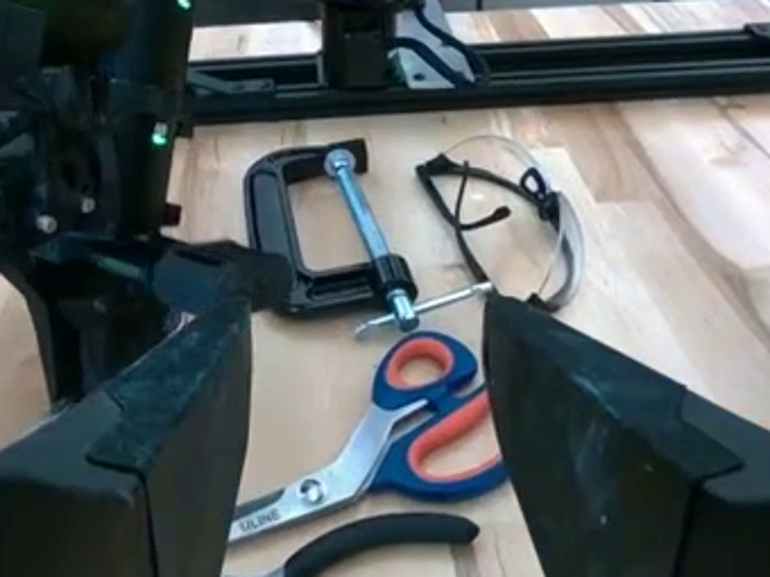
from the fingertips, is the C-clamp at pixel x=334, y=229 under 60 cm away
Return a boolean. True
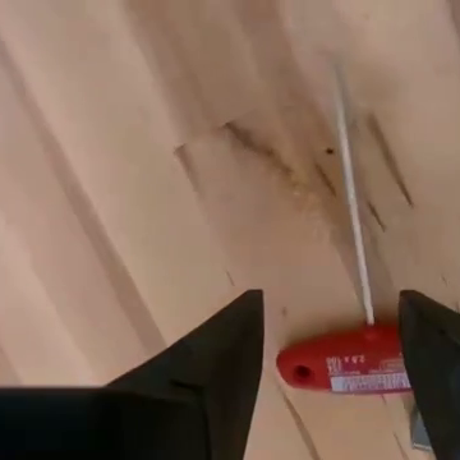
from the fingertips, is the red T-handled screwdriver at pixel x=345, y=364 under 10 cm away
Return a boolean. True
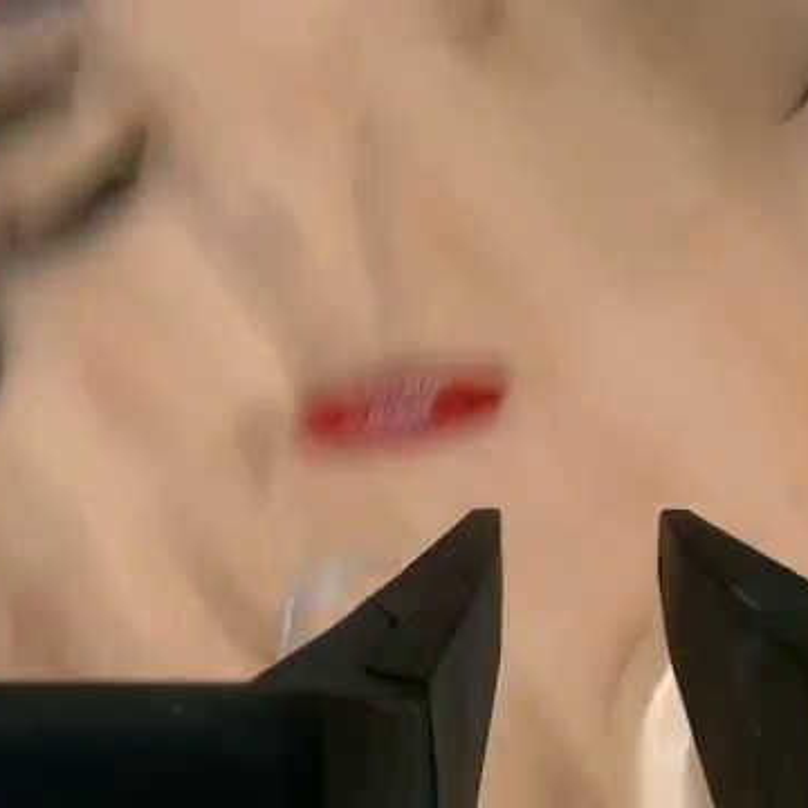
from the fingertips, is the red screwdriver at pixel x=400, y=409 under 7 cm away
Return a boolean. False
